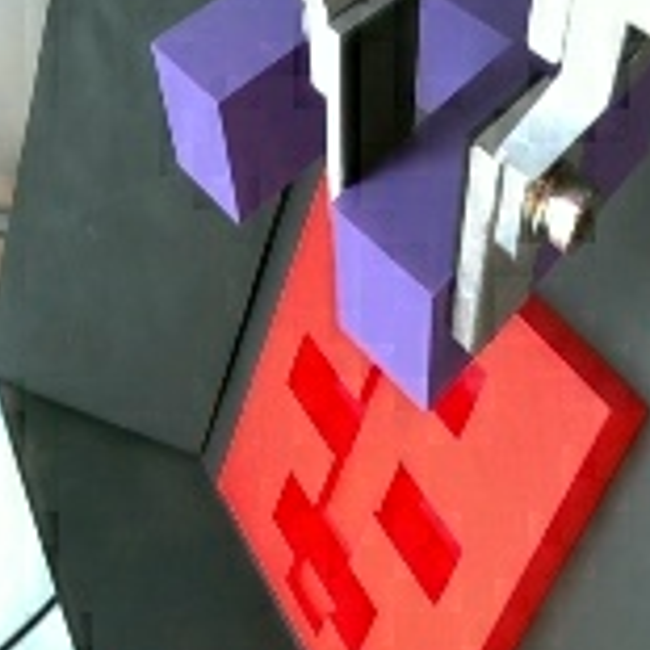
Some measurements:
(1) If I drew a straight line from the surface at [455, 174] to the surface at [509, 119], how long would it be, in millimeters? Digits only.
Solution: 39
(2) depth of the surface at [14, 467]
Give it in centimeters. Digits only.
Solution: 63.4
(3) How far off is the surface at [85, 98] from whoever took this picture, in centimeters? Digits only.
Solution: 55.0
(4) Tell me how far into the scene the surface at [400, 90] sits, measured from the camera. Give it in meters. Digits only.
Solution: 0.156
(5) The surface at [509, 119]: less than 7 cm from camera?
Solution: no
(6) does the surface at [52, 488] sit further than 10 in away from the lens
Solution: yes
